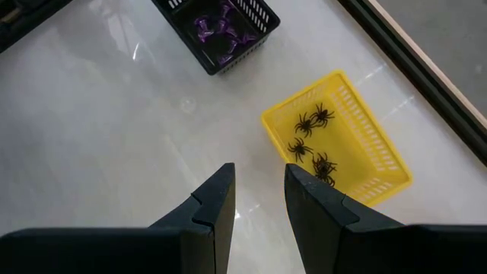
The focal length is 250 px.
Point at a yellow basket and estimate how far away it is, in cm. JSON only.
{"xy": [370, 176], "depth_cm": 31.7}
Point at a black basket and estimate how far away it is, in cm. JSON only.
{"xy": [254, 20], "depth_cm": 35.1}
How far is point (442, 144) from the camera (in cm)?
32.4
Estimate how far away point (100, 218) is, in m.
0.352
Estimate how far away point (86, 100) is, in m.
0.377
